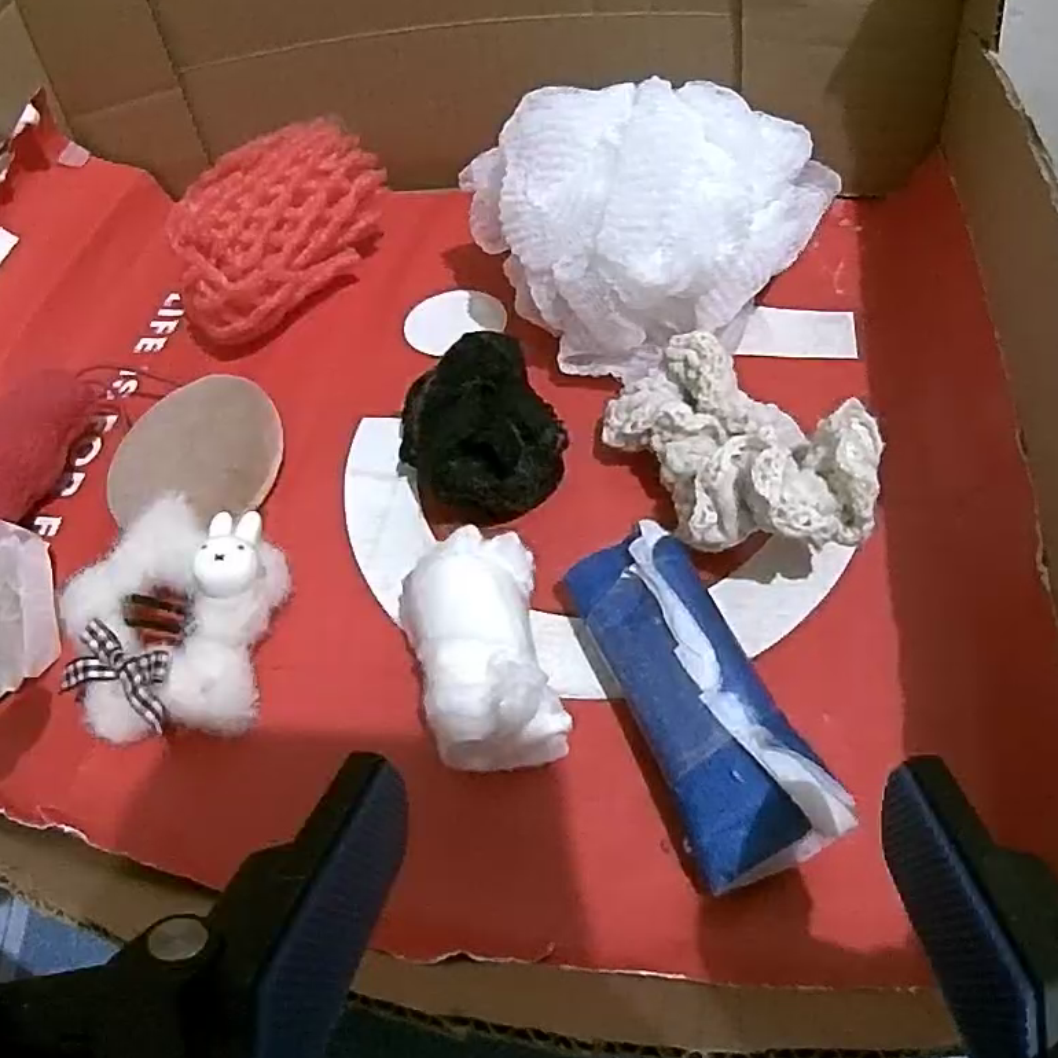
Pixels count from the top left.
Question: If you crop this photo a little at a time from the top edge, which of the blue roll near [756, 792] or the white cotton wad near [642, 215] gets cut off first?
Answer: The white cotton wad

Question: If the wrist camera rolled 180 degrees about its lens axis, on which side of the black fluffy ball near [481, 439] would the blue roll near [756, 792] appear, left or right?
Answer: Left

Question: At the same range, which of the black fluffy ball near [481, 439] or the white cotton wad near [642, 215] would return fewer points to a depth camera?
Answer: The black fluffy ball

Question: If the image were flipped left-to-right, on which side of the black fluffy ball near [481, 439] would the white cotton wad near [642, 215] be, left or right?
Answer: Left

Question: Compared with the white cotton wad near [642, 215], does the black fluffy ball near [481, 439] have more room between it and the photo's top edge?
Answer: Yes

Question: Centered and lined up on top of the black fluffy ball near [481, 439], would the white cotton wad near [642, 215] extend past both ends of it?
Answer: Yes

